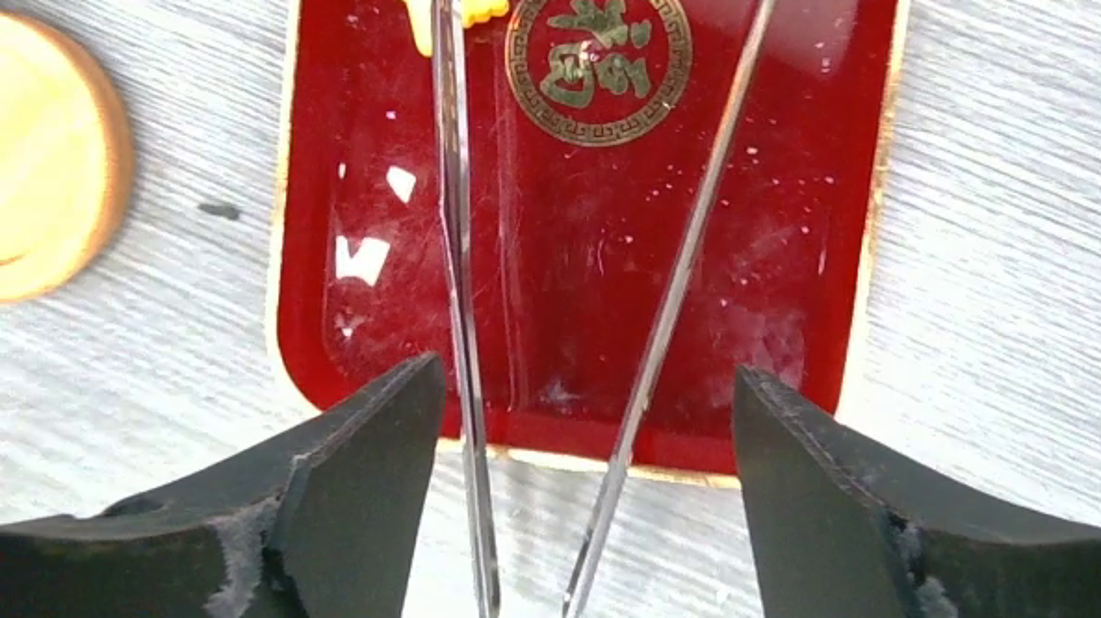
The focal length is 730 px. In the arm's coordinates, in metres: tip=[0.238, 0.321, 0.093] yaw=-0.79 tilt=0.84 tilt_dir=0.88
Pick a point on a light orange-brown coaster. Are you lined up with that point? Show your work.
Light orange-brown coaster: pixel (64, 121)
Where the gripper would land if lowered vertically: (614, 348)
Error right in the image ≈ -0.166 m
Error up in the image ≈ 0.067 m
Image right, in the arm's axes = (cos(yaw), sin(yaw)) = (cos(-0.79), sin(-0.79)) = (0.704, -0.710)
Image up, in the arm's axes = (-sin(yaw), cos(yaw)) = (0.710, 0.704)
Move = error right × image right + error up × image up = -0.166 × (0.704, -0.710) + 0.067 × (0.710, 0.704) = (-0.069, 0.165) m
New position = tip + move = (0.238, 0.321) + (-0.069, 0.165) = (0.169, 0.486) m
Length of the move = √((-0.069)² + 0.165²) = 0.179 m
Lined up (within 0.02 m)? 0.179 ≥ 0.02, so no
